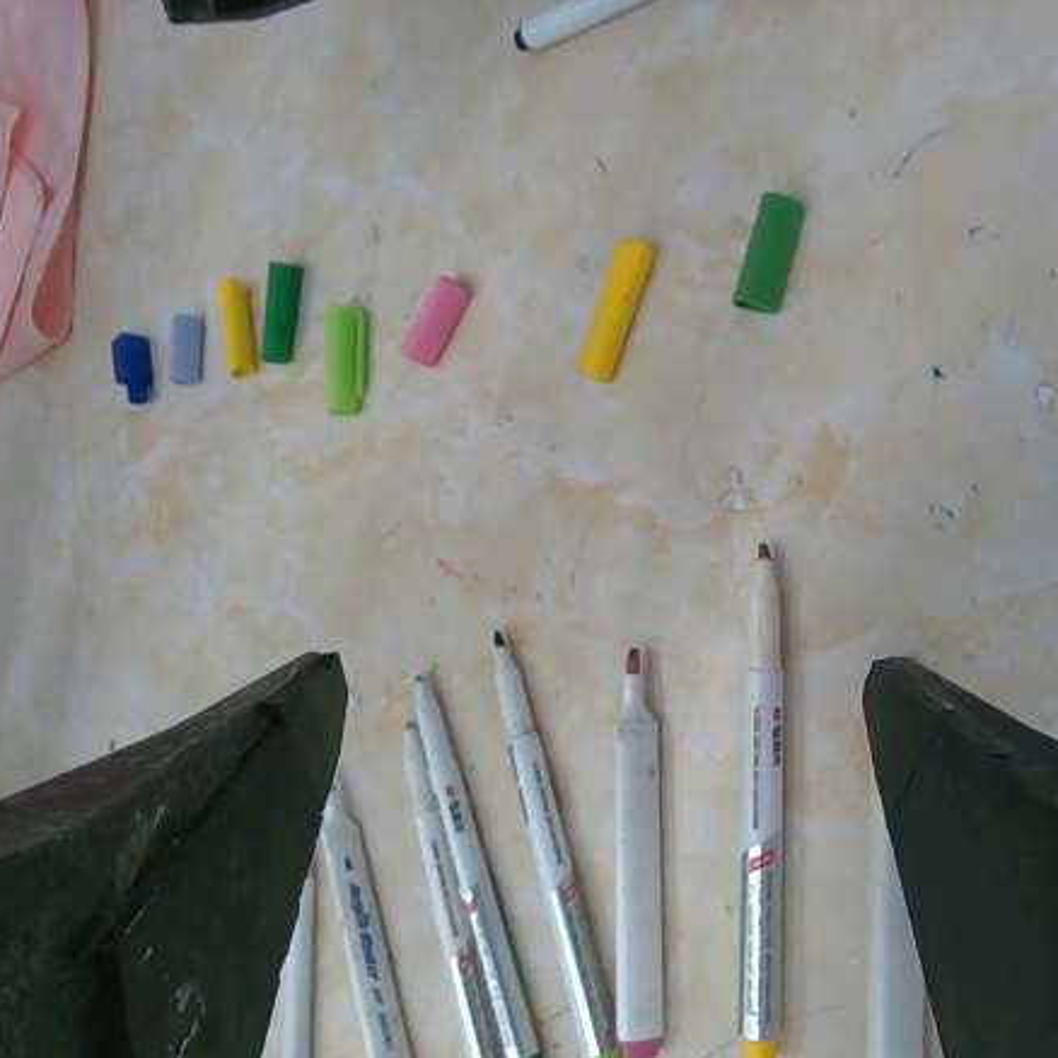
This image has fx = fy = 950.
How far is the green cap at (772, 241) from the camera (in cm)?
25.4
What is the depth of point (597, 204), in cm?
29.8
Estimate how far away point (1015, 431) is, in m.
0.221
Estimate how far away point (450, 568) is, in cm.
32.4
